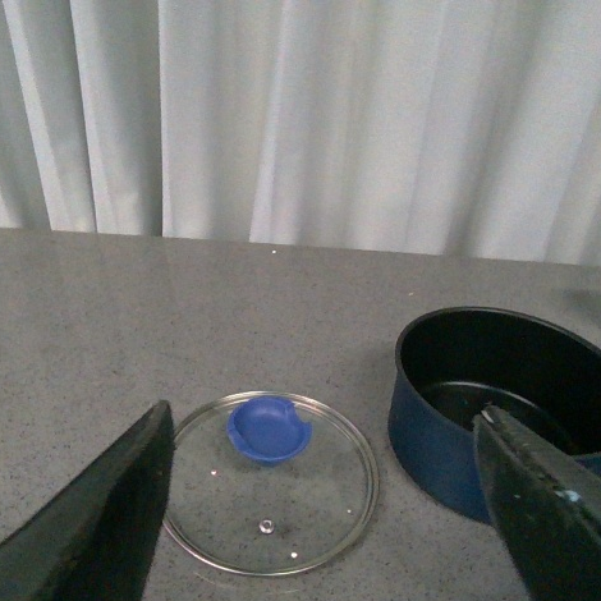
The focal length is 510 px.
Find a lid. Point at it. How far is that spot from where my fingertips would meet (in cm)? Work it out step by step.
Where the fingertips would meet: at (318, 422), depth ≈ 10.2 cm
Lid: at (269, 480), depth ≈ 38.4 cm
Forward = object depth - fingertip depth = 38.4 - 10.2 = 28.2 cm
Right of the fingertips ≈ -1.2 cm
Down from the fingertips ≈ 10.3 cm
Distance = √(forward² + right² + down²) = √(28.2² + (-1.2)² + 10.3²) = 30.0 cm
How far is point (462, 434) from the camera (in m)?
0.317
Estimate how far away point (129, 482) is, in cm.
7.7
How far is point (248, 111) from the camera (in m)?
0.657
